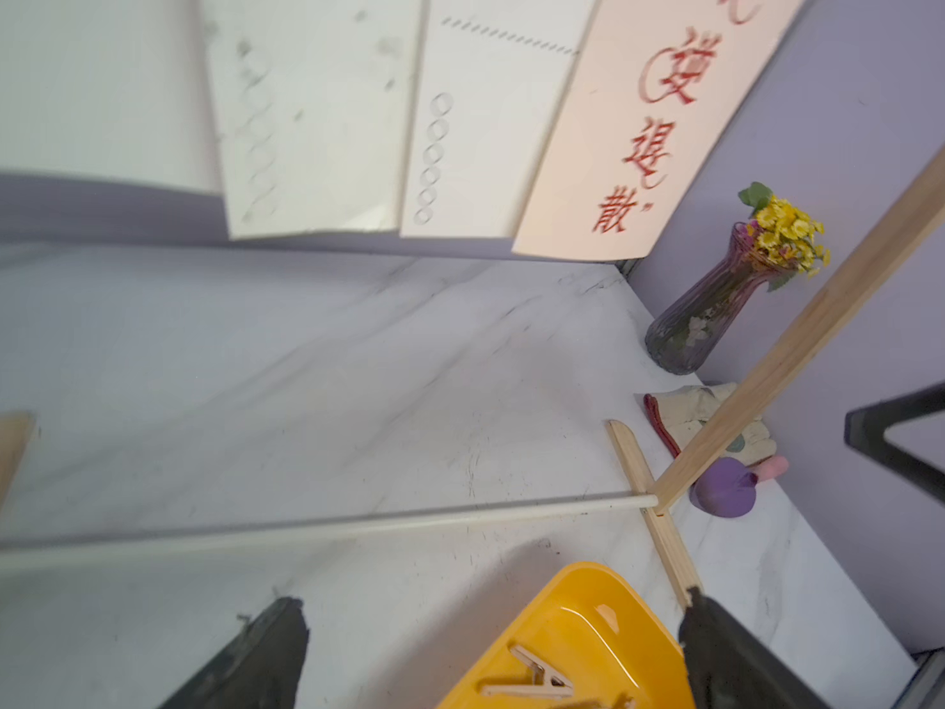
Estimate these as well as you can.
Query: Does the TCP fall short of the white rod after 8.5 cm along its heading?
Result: yes
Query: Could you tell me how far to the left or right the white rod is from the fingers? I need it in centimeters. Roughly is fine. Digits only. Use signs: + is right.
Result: -30
